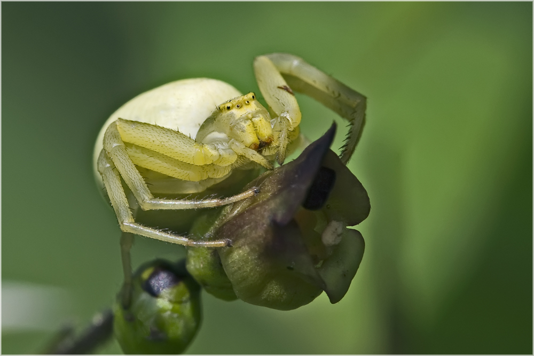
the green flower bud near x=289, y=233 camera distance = 3.3cm.
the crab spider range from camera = 4.5cm.
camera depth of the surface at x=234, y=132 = 4.3cm.
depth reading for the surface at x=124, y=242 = 4.3cm.
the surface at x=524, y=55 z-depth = 4.6cm.
